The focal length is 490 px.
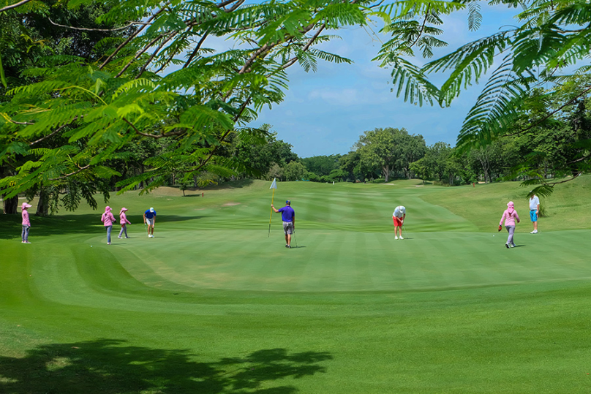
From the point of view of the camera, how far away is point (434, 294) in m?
13.2

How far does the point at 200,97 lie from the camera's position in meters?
3.16

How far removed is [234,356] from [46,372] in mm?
2935

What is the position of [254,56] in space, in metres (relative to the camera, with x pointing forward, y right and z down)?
(3.38, -0.28, -0.96)

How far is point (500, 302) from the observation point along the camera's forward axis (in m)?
11.6

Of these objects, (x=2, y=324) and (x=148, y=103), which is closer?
(x=148, y=103)

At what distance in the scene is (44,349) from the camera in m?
8.23

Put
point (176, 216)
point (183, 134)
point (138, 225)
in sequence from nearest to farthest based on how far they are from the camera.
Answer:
point (183, 134) < point (138, 225) < point (176, 216)

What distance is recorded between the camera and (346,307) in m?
12.2

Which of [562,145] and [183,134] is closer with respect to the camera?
[183,134]

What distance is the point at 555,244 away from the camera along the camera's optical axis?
21312 mm

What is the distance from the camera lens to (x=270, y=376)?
761 cm

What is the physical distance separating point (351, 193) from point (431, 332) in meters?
57.8

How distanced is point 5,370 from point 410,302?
877cm

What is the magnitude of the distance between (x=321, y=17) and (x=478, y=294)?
38.2 ft

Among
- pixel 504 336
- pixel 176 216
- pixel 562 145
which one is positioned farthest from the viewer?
pixel 176 216

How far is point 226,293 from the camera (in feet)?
47.5

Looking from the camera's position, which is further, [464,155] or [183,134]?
[183,134]

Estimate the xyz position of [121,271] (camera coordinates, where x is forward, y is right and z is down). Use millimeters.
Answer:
(17906, -6303, 2707)

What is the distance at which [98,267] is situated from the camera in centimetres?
1809

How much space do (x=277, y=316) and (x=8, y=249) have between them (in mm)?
12397

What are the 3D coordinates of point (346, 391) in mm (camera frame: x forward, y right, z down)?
(6949, 716, 2740)

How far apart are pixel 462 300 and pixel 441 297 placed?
649 millimetres
